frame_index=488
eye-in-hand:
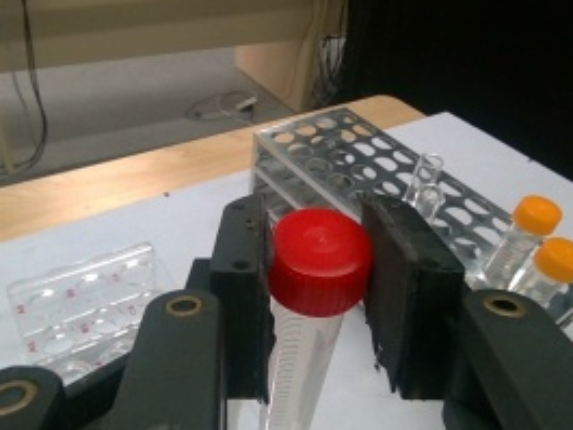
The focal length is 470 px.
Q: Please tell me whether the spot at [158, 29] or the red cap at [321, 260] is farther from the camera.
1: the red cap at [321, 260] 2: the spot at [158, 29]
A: 2
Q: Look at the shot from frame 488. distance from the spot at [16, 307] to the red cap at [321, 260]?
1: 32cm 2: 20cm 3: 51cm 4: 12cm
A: 2
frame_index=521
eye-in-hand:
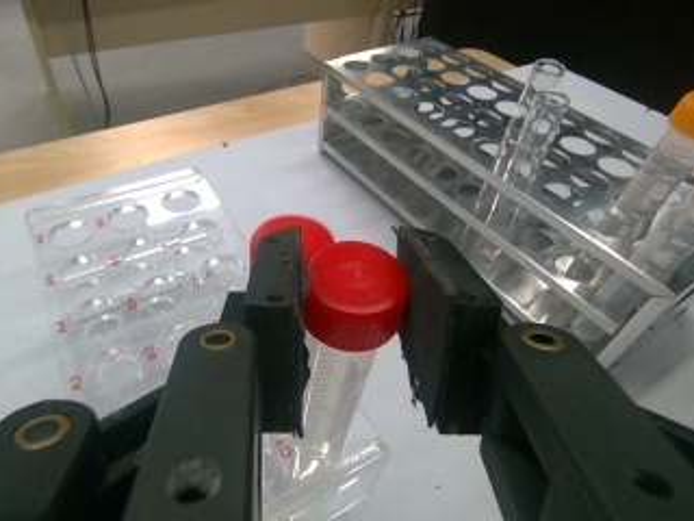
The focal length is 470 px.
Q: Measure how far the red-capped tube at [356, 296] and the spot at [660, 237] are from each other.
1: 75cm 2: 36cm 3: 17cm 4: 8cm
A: 3
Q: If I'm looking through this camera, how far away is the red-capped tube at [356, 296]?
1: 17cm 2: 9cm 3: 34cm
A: 2
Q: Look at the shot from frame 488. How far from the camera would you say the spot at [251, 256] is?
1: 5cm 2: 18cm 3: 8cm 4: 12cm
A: 3
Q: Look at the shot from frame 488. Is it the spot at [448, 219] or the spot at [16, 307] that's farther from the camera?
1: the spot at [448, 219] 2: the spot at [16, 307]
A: 1
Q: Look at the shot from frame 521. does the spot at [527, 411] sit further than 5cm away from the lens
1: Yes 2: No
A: 1
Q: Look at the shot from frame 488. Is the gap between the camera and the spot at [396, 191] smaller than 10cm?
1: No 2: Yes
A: 1
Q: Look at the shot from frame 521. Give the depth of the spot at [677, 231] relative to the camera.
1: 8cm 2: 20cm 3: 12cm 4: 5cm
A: 2
